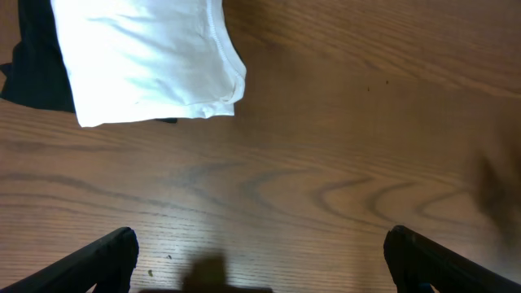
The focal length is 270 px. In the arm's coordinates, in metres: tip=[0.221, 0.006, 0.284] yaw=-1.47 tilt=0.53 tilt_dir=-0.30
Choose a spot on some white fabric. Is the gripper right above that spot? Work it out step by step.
White fabric: at (155, 66)
Where the gripper would land: (216, 175)
Error right in the picture ≈ -0.074 m
Error up in the picture ≈ 0.128 m
Picture right, in the arm's axes = (cos(yaw), sin(yaw)) = (cos(-1.47), sin(-1.47)) = (0.101, -0.995)
Picture up, in the arm's axes = (-sin(yaw), cos(yaw)) = (0.995, 0.101)
Move = error right * picture right + error up * picture up = -0.074 * (0.101, -0.995) + 0.128 * (0.995, 0.101) = (0.120, 0.087) m
Goal = tip + move = (0.221, 0.006) + (0.120, 0.087) = (0.341, 0.093) m
Length of the move = sqrt(0.120^2 + 0.087^2) = 0.148 m
Lined up (within 0.02 m)? 0.148 >= 0.02, so no
